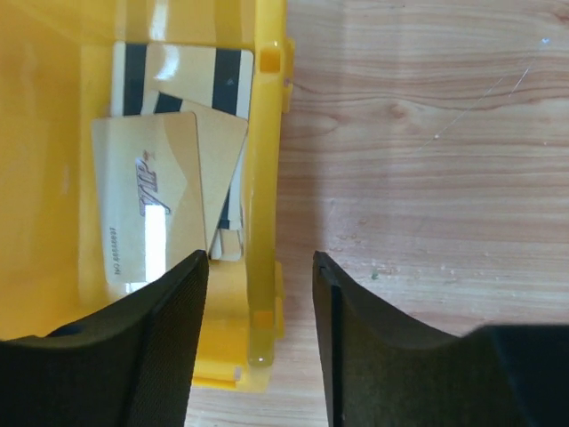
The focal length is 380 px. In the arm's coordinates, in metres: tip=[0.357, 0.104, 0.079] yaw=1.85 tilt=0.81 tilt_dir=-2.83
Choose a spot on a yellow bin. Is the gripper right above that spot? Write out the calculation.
Yellow bin: pixel (8, 58)
Where the gripper would land: (260, 261)
Gap right in the picture ≈ -0.098 m
Gap up in the picture ≈ 0.079 m
Picture right, in the arm's axes = (cos(yaw), sin(yaw)) = (cos(1.85), sin(1.85)) = (-0.276, 0.961)
Picture up, in the arm's axes = (-sin(yaw), cos(yaw)) = (-0.961, -0.276)
Move = gap right × picture right + gap up × picture up = -0.098 × (-0.276, 0.961) + 0.079 × (-0.961, -0.276) = (-0.049, -0.116) m
Goal = tip + move = (0.357, 0.104) + (-0.049, -0.116) = (0.308, -0.012) m
Distance to move = √((-0.049)² + (-0.116)²) = 0.126 m
Lined up (within 0.02 m)? 0.126 ≥ 0.02, so no
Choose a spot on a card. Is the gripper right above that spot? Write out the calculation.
Card: pixel (144, 144)
Where the gripper would land: (260, 261)
Gap right in the picture ≈ -0.063 m
Gap up in the picture ≈ 0.050 m
Picture right, in the arm's axes = (cos(yaw), sin(yaw)) = (cos(1.85), sin(1.85)) = (-0.276, 0.961)
Picture up, in the arm's axes = (-sin(yaw), cos(yaw)) = (-0.961, -0.276)
Move = gap right × picture right + gap up × picture up = -0.063 × (-0.276, 0.961) + 0.050 × (-0.961, -0.276) = (-0.031, -0.074) m
Goal = tip + move = (0.357, 0.104) + (-0.031, -0.074) = (0.326, 0.030) m
Distance to move = √((-0.031)² + (-0.074)²) = 0.080 m
Lined up (within 0.02 m)? 0.080 ≥ 0.02, so no
